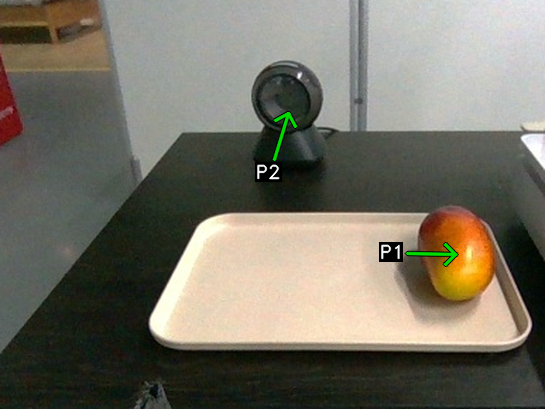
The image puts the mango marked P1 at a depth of 0.463 m.
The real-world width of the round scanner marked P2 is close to 0.081 m.
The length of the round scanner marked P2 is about 0.133 m.
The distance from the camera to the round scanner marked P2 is 0.733 m.
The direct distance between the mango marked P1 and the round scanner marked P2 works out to 0.366 m.
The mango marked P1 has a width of 0.061 m.
